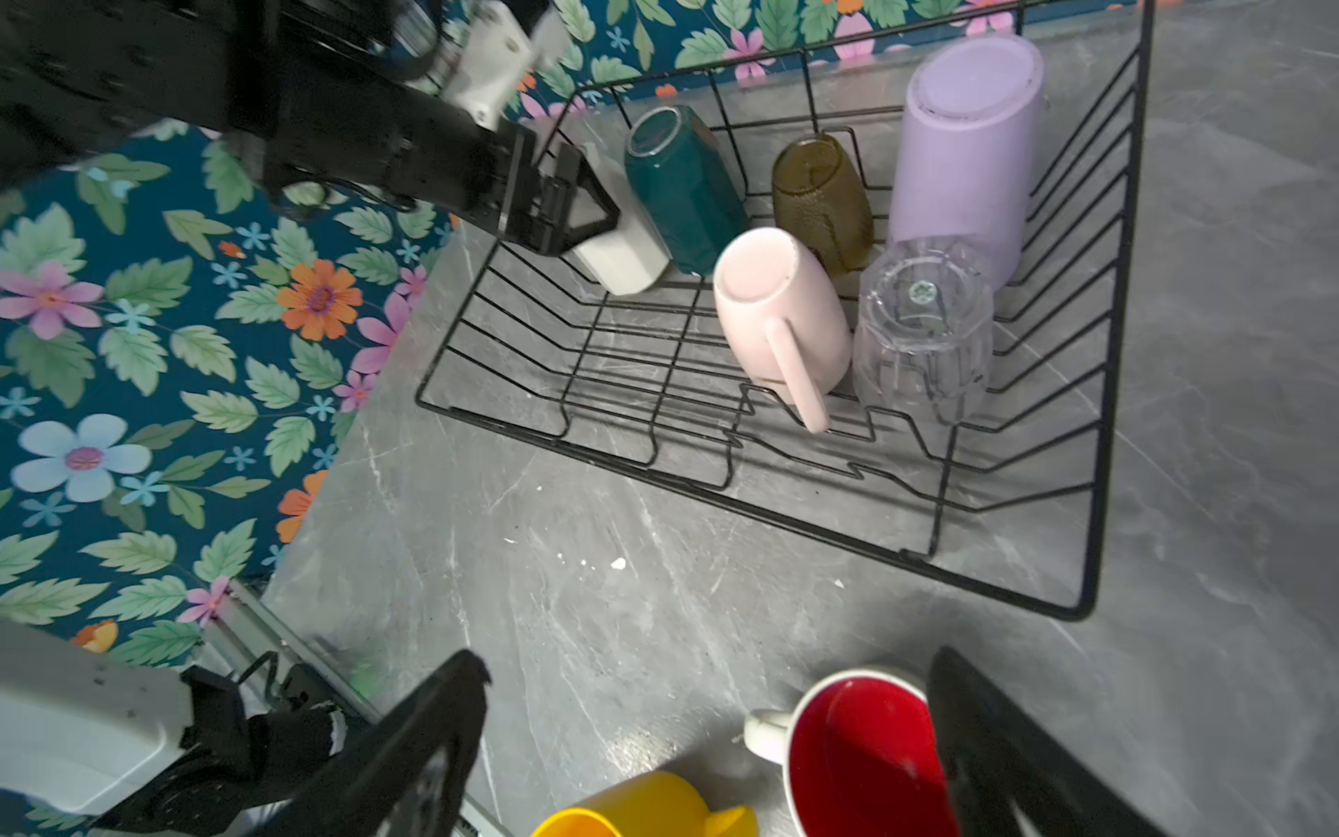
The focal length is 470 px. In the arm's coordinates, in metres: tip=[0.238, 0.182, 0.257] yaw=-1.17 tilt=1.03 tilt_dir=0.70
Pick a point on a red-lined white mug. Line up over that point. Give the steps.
Red-lined white mug: pixel (853, 745)
Where the gripper would land: (845, 671)
Offset right in the image ≈ -0.014 m
Offset up in the image ≈ -0.035 m
Image right, in the arm's axes = (cos(yaw), sin(yaw)) = (cos(-1.17), sin(-1.17)) = (0.390, -0.921)
Image up, in the arm's axes = (-sin(yaw), cos(yaw)) = (0.921, 0.390)
Move = offset right × image right + offset up × image up = -0.014 × (0.390, -0.921) + (-0.035) × (0.921, 0.390) = (-0.038, -0.001) m
Target = tip + move = (0.238, 0.182) + (-0.038, -0.001) = (0.200, 0.181) m
Length of the move = √((-0.038)² + (-0.001)²) = 0.038 m
Lined up to begin with (within 0.02 m)? 0.038 ≥ 0.02, so no
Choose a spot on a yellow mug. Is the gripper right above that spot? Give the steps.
Yellow mug: pixel (653, 806)
Where the gripper would land: (845, 671)
Offset right in the image ≈ -0.116 m
Offset up in the image ≈ -0.061 m
Image right, in the arm's axes = (cos(yaw), sin(yaw)) = (cos(-1.17), sin(-1.17)) = (0.390, -0.921)
Image up, in the arm's axes = (-sin(yaw), cos(yaw)) = (0.921, 0.390)
Move = offset right × image right + offset up × image up = -0.116 × (0.390, -0.921) + (-0.061) × (0.921, 0.390) = (-0.101, 0.083) m
Target = tip + move = (0.238, 0.182) + (-0.101, 0.083) = (0.137, 0.265) m
Length of the move = √((-0.101)² + 0.083²) = 0.131 m
Lined up (within 0.02 m)? 0.131 ≥ 0.02, so no
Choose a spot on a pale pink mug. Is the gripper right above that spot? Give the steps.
Pale pink mug: pixel (778, 306)
Where the gripper would land: (845, 671)
Offset right in the image ≈ -0.002 m
Offset up in the image ≈ 0.170 m
Image right, in the arm's axes = (cos(yaw), sin(yaw)) = (cos(-1.17), sin(-1.17)) = (0.390, -0.921)
Image up, in the arm's axes = (-sin(yaw), cos(yaw)) = (0.921, 0.390)
Move = offset right × image right + offset up × image up = -0.002 × (0.390, -0.921) + 0.170 × (0.921, 0.390) = (0.156, 0.068) m
Target = tip + move = (0.238, 0.182) + (0.156, 0.068) = (0.394, 0.250) m
Length of the move = √(0.156² + 0.068²) = 0.170 m
Lined up (within 0.02 m)? 0.170 ≥ 0.02, so no
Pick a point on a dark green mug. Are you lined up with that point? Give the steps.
Dark green mug: pixel (671, 155)
Where the gripper would land: (845, 671)
Offset right in the image ≈ -0.064 m
Offset up in the image ≈ 0.312 m
Image right, in the arm's axes = (cos(yaw), sin(yaw)) = (cos(-1.17), sin(-1.17)) = (0.390, -0.921)
Image up, in the arm's axes = (-sin(yaw), cos(yaw)) = (0.921, 0.390)
Move = offset right × image right + offset up × image up = -0.064 × (0.390, -0.921) + 0.312 × (0.921, 0.390) = (0.262, 0.181) m
Target = tip + move = (0.238, 0.182) + (0.262, 0.181) = (0.500, 0.363) m
Length of the move = √(0.262² + 0.181²) = 0.318 m
Lined up (within 0.02 m)? 0.318 ≥ 0.02, so no
